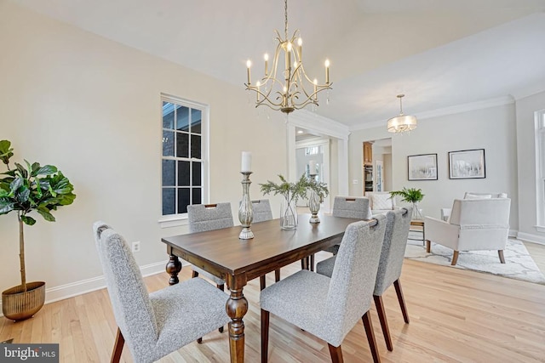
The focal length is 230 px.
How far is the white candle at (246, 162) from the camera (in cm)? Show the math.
Endpoints: (246, 151), (246, 172)
Real size ≈ 14.9 cm
Size in pixels = 172 − 151 = 21 px
Distance = focal length × real size / size in pixels = 230 × 14.9 / 21 = 163.2 cm
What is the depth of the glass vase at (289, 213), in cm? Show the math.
Endpoints: (289, 196), (289, 229)
Real size ≈ 28.6 cm
Size in pixels = 229 − 196 = 33 px
Distance = focal length × real size / size in pixels = 230 × 28.6 / 33 = 199.3 cm
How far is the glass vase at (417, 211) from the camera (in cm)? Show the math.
Endpoints: (417, 202), (417, 219)
Real size ≈ 32.8 cm
Size in pixels = 219 − 202 = 17 px
Distance = focal length × real size / size in pixels = 230 × 32.8 / 17 = 443.8 cm
